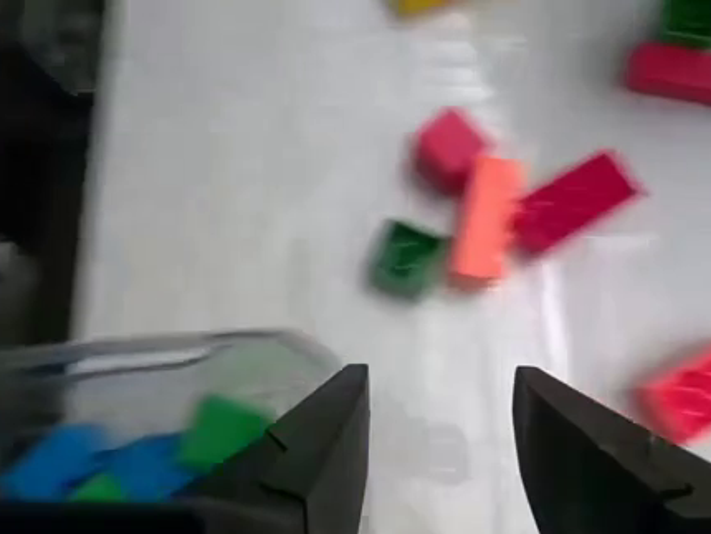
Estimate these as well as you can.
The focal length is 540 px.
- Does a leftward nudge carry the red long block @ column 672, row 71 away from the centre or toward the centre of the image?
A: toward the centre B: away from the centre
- A: toward the centre
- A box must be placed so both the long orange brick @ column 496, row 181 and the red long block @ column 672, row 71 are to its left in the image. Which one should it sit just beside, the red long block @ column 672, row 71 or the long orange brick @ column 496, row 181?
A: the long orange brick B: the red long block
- B: the red long block
